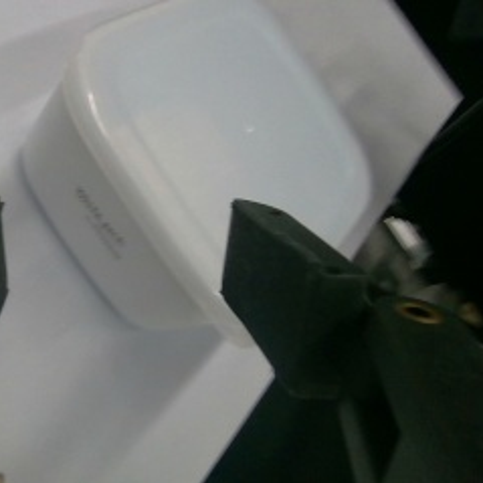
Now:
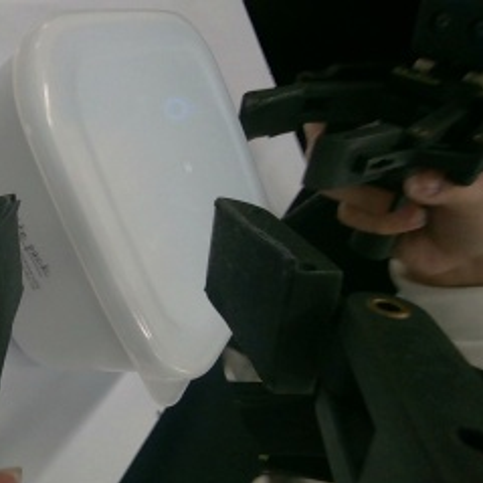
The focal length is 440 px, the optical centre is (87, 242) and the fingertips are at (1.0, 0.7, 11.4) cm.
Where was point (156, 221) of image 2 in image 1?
[219, 187]
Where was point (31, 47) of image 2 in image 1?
[76, 59]
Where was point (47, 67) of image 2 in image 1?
[89, 75]
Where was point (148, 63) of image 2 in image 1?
[197, 44]
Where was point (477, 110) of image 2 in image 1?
out of view
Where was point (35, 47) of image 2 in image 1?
[78, 59]
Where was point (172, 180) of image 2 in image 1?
[234, 144]
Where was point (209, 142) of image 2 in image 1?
[277, 103]
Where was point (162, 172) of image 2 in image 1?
[222, 142]
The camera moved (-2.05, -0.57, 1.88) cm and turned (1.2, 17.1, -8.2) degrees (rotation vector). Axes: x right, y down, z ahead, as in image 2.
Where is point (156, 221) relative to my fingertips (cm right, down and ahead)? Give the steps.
In image 1: (219, 187)
Lens distortion: small
Corrected for the turn = (219, 187) rotated by (-1.2, -17.1, 8.2) degrees = (90, 208)
Shift in x = 90 - 156 = -66 px
Pixels from centre = 90 - 87 = 3 px
Depth = (focal length * move right - pixels from centre * move ahead) / shift = (440 * (-2.05) - 3 * 1.88) / (-66) = (-902 - 5.64) / (-66) = -907.64 / (-66) = 13.8 cm
Right of the camera = (x - centre x) * depth / focal length = (156 - 87) * 13.8 / 440 = 2.2 cm
Down from the camera = (y - centre y) * depth / focal length = (221 - 242) * 13.8 / 440 = -0.7 cm
Offset = (right, down, depth) - fingertips = (2.2, -0.7, 13.8) - (1.0, 0.7, 11.4) = (1.2, -1.4, 2.4) cm
Is that point where the fingertips would close? no
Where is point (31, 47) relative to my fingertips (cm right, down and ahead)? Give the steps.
In image 1: (76, 59)
Lens distortion: small
Corrected for the turn = (76, 59) rotated by (-1.2, -17.1, 8.2) degrees = (-32, 53)
Shift in x = -32 - 31 = -63 px
Pixels from centre = -32 - 87 = -119 px
Depth = (focal length * move right - pixels from centre * move ahead) / shift = (440 * (-2.05) - (-119) * 1.88) / (-63) = (-902 - (-223.72)) / (-63) = -678.28 / (-63) = 10.8 cm
Right of the camera = (x - centre x) * depth / focal length = (31 - 87) * 10.8 / 440 = -1.4 cm
Down from the camera = (y - centre y) * depth / focal length = (47 - 242) * 10.8 / 440 = -4.8 cm
Offset = (right, down, depth) - fingertips = (-1.4, -4.8, 10.8) - (1.0, 0.7, 11.4) = (-2.4, -5.5, -0.6) cm
Is that point where the fingertips would close? no
